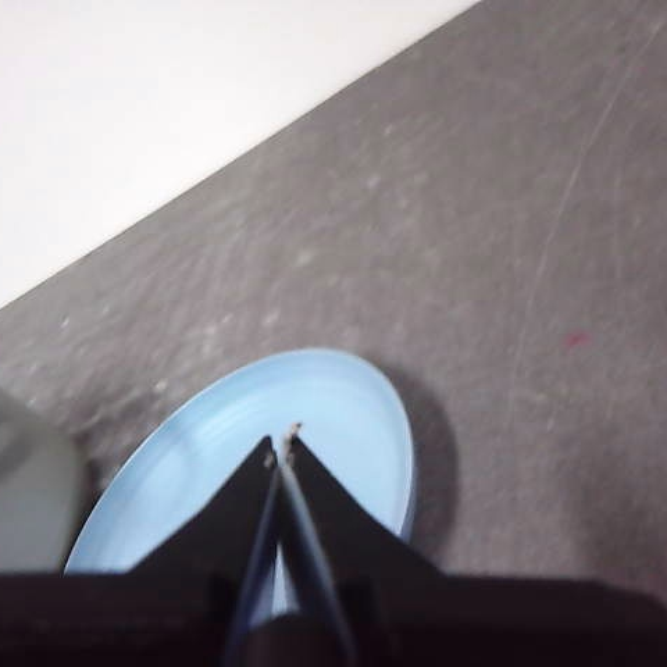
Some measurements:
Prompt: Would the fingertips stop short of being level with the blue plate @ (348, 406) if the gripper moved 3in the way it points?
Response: Yes.

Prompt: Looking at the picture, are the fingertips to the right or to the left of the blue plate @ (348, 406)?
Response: Left.

